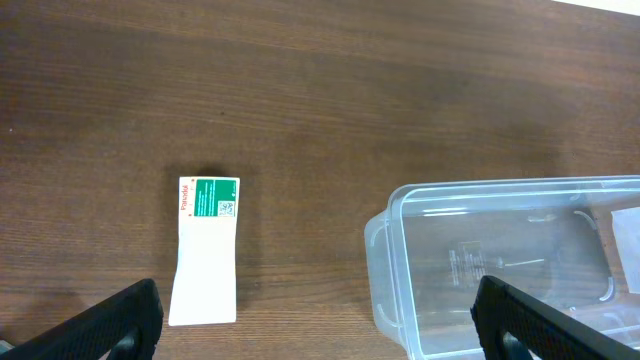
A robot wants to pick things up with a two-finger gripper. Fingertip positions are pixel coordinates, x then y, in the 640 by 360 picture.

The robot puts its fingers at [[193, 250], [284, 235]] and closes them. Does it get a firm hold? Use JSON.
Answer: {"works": false, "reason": "finger_hits_object"}

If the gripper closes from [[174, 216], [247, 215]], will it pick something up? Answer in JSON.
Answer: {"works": true}

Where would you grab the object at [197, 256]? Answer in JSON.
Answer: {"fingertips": [[170, 250], [247, 248]]}

